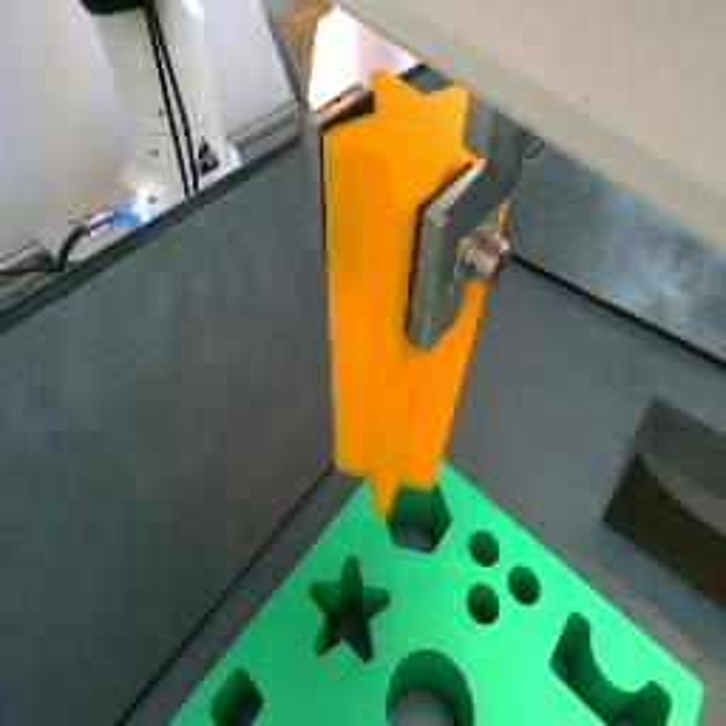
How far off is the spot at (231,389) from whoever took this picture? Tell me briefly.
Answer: Looking through the camera, the spot at (231,389) is about 37.1 cm away.
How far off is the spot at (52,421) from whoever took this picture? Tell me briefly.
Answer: Looking through the camera, the spot at (52,421) is about 30.0 cm away.
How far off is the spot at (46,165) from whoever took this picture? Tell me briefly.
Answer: Looking through the camera, the spot at (46,165) is about 70.9 cm away.
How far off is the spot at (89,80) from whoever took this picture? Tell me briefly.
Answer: Looking through the camera, the spot at (89,80) is about 72.0 cm away.
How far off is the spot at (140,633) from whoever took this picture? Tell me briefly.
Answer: Looking through the camera, the spot at (140,633) is about 31.7 cm away.
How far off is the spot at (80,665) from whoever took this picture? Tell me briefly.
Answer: Looking through the camera, the spot at (80,665) is about 29.5 cm away.
